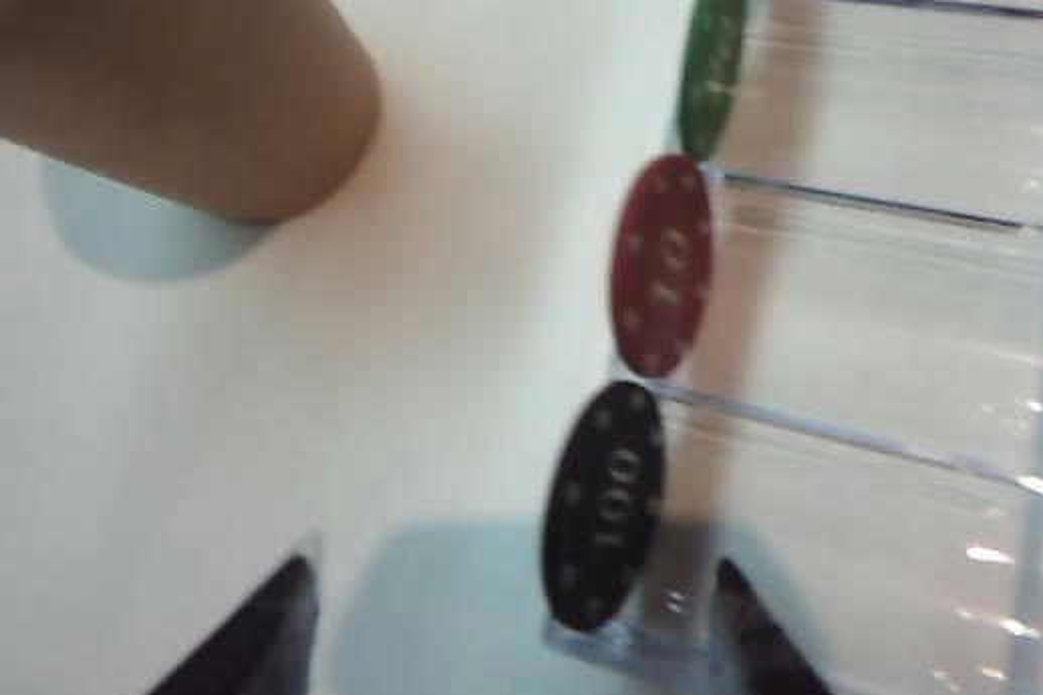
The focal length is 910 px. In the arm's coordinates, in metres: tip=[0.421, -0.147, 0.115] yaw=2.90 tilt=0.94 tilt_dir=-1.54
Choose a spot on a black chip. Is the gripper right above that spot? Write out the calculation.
Black chip: at (609, 482)
Where the gripper would land: (678, 600)
Gap right in the picture ~ -0.004 m
Gap up in the picture ~ 0.017 m
Picture right, in the arm's axes = (cos(yaw), sin(yaw)) = (cos(2.90), sin(2.90)) = (-0.971, 0.239)
Picture up, in the arm's axes = (-sin(yaw), cos(yaw)) = (-0.239, -0.971)
Move = gap right * picture right + gap up * picture up = -0.004 * (-0.971, 0.239) + 0.017 * (-0.239, -0.971) = (0.000, -0.017) m
Target = tip + move = (0.421, -0.147) + (0.000, -0.017) = (0.421, -0.164) m
Distance to move = sqrt(0.000**2 + (-0.017)**2) = 0.017 m
Lined up (within 0.02 m)? 0.017 < 0.02, so yes
